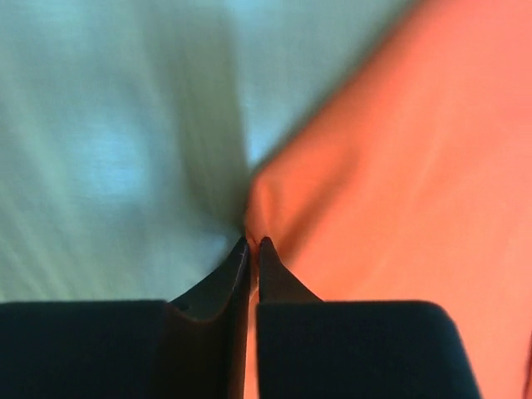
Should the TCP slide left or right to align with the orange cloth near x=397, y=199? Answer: right
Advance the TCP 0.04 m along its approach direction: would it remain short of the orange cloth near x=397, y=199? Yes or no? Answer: no
